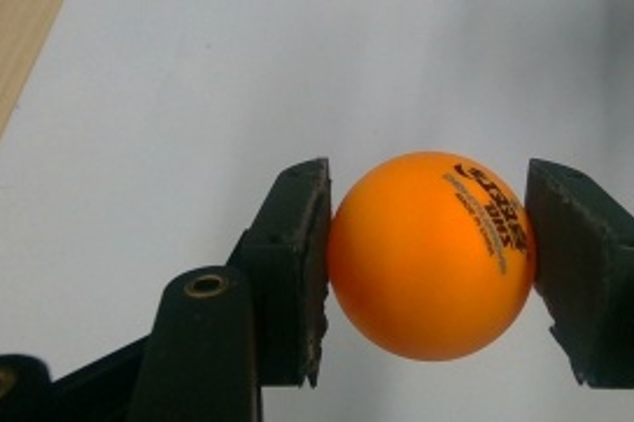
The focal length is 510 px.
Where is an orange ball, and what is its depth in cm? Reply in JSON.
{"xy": [427, 252], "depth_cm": 7.5}
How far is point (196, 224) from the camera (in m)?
0.284
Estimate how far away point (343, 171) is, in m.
0.279
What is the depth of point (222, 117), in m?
0.308
